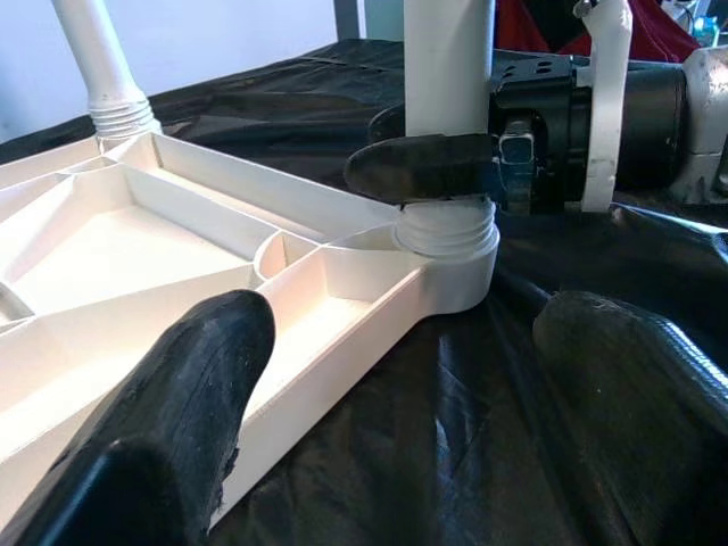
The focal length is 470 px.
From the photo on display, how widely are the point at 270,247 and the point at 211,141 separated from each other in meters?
0.240

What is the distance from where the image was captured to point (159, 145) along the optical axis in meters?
0.360

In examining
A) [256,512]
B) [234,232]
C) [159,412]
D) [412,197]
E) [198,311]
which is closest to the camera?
[159,412]

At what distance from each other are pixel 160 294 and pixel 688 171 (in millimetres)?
221

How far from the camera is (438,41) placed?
0.176 metres

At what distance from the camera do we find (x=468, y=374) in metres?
0.192

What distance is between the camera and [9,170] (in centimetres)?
31.2

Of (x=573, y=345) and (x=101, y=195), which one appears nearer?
(x=573, y=345)

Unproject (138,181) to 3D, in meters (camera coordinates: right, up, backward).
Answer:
(-0.158, 0.062, -0.315)

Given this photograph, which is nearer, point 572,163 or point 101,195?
point 572,163

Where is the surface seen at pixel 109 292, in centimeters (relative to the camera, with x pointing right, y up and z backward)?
(-13.2, -1.0, -23.5)

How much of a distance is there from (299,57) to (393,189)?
64.2cm

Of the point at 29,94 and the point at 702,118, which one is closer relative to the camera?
the point at 702,118

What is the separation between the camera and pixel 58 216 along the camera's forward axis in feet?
0.933

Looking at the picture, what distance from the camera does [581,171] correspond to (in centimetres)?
17.6

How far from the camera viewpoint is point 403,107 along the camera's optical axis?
0.225m

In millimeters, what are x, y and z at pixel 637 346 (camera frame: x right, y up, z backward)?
(41, -11, -71)

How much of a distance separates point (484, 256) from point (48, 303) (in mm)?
213

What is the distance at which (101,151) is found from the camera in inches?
13.76

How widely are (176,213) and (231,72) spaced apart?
1.598ft

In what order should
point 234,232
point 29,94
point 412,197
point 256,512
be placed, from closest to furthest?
point 256,512, point 412,197, point 234,232, point 29,94

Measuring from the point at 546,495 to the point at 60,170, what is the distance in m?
0.363

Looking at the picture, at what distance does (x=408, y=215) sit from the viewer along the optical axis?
8.38 inches
